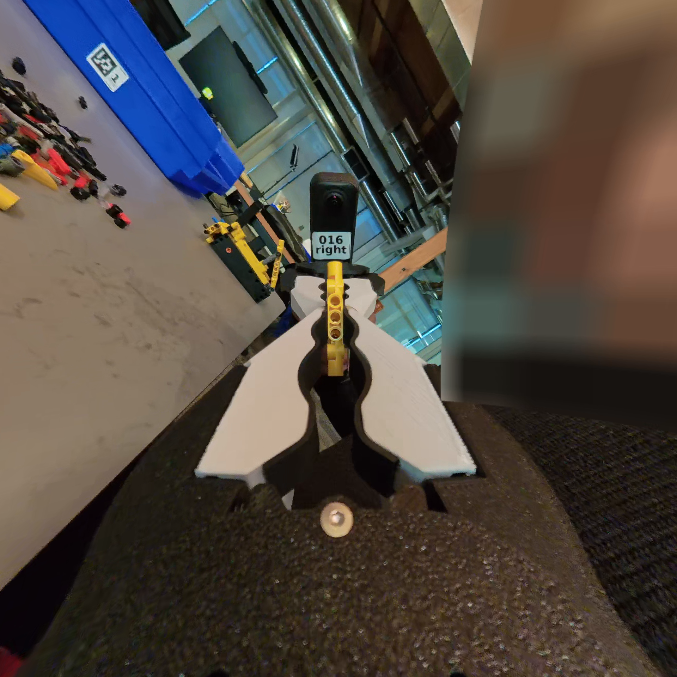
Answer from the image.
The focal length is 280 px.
Prompt: Estimate how far from the lens the blue bin @ (146,99) is. Say it as you would aloud.
Response: fifteen inches

Prompt: Range to the grey table @ (91,311)? Say it as you would aloud.
Response: six inches

Prompt: What's the depth to the square coded marker @ (107,66)? Say it as you would aloud.
Response: fourteen inches

Prompt: Order the spot at pixel (447,557) and the white printed label @ (331,244) by distance to the camera: which is closest?
Response: the spot at pixel (447,557)

